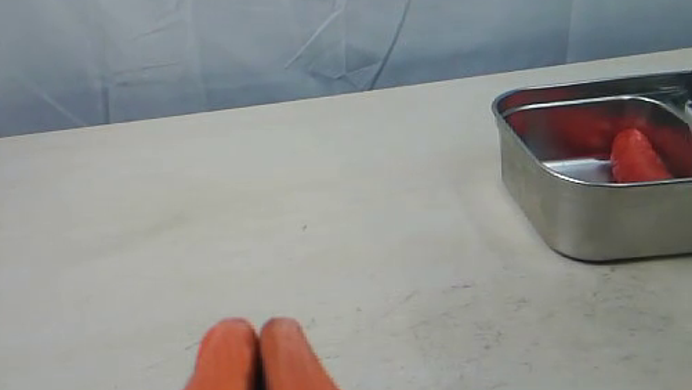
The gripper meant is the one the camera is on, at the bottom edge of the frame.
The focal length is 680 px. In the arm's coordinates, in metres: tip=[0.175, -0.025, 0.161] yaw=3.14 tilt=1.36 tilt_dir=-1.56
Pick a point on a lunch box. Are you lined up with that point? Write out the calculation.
Lunch box: pixel (597, 230)
Going straight down, the gripper lands: below the image
Error right in the image ≈ 0.202 m
Error up in the image ≈ 0.259 m
Image right, in the arm's axes = (cos(yaw), sin(yaw)) = (cos(3.14), sin(3.14)) = (-1.000, 0.002)
Image up, in the arm's axes = (-sin(yaw), cos(yaw)) = (-0.002, -1.000)
Move = error right · image right + error up · image up = 0.202 · (-1.000, 0.002) + 0.259 · (-0.002, -1.000) = (-0.203, -0.259) m
Target = tip + move = (0.175, -0.025) + (-0.203, -0.259) = (-0.028, -0.284) m
Length of the move = √((-0.203)² + (-0.259)²) = 0.329 m
Lined up (within 0.02 m)? 0.329 ≥ 0.02, so no
